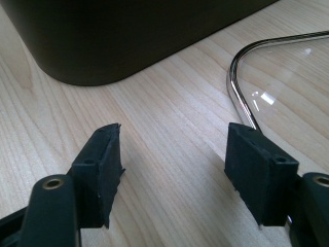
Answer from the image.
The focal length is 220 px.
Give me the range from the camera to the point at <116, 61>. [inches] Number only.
5
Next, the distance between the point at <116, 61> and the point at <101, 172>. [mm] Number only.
75
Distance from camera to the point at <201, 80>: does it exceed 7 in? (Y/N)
N
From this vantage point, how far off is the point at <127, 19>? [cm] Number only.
10
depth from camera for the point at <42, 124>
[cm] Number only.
12
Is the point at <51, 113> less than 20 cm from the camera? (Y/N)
Y
